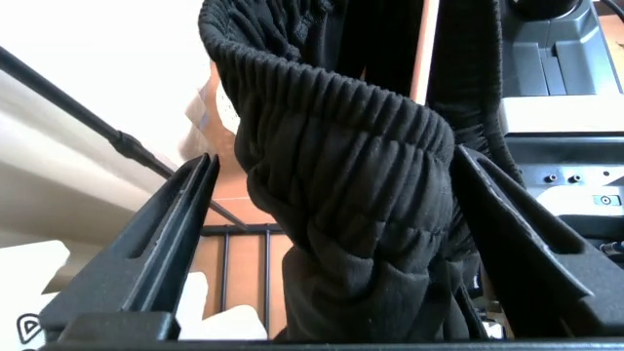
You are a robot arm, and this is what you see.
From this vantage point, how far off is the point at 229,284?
Around 1212 millimetres.
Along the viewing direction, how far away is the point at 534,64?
Around 428 millimetres.
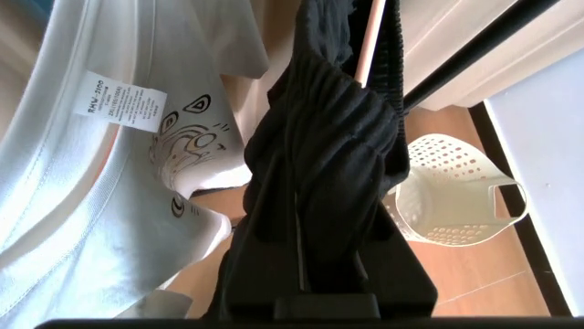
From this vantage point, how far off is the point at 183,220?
Around 340 millimetres.
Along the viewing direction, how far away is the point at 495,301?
Around 1258 millimetres.
